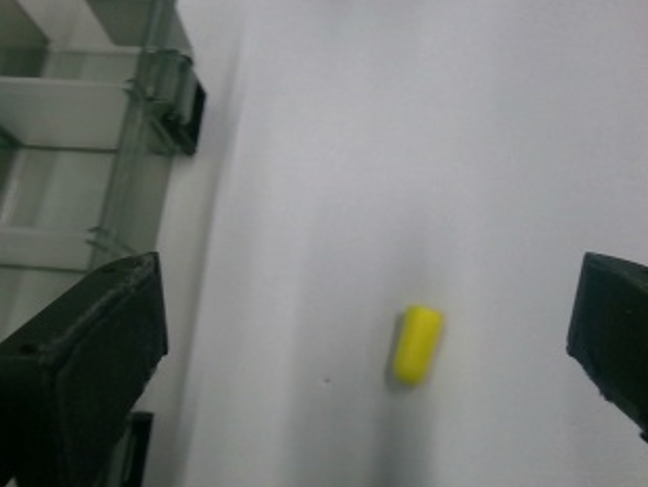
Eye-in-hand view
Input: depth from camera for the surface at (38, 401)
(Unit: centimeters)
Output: I'd say 5.8 cm.
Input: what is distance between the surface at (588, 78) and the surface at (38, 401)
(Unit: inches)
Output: Around 8.4 in.
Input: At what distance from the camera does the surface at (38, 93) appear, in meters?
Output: Roughly 0.145 m from the viewpoint.
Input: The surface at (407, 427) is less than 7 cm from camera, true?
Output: no
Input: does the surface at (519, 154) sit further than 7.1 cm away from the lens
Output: yes
